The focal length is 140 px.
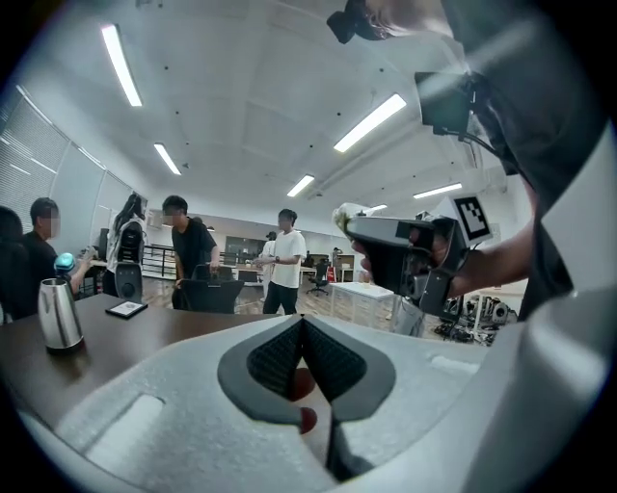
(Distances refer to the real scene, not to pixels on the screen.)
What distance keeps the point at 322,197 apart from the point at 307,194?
0.611 m

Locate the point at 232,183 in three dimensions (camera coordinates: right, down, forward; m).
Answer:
(-2.571, -2.129, 4.580)

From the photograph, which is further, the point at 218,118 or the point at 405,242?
the point at 218,118

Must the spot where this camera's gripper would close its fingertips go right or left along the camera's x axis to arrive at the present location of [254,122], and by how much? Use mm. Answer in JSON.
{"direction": "left", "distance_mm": 1127}

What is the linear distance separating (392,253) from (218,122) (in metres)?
4.022

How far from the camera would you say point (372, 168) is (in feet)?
11.293

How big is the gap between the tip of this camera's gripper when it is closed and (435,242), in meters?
0.153

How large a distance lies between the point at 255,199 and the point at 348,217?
536.7 centimetres

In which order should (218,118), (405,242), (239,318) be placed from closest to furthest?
(405,242) → (239,318) → (218,118)

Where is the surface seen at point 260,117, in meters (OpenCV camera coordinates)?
(-0.937, -2.601, 2.374)

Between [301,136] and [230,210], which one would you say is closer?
[301,136]

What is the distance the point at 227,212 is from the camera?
457.6 centimetres

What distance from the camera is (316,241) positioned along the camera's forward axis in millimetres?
6380

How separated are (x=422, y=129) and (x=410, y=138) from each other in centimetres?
31.0

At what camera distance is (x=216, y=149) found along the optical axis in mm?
3203

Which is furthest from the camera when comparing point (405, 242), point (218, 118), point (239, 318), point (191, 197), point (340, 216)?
point (191, 197)

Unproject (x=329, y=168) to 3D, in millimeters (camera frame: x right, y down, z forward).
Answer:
(639, -2144, 3803)

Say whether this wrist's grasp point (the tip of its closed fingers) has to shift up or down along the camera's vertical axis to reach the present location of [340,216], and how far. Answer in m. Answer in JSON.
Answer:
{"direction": "up", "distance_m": 0.089}

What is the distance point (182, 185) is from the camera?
3.869 metres

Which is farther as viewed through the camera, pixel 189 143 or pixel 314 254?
pixel 314 254

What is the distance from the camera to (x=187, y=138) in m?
2.580

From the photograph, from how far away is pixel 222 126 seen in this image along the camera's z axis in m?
2.484

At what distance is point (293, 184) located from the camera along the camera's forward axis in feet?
16.127

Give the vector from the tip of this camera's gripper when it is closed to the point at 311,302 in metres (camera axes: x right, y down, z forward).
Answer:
(0.134, 1.499, 3.579)

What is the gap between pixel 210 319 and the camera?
672 millimetres

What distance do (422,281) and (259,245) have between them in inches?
228.78

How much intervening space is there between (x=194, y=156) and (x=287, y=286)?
15.283 ft
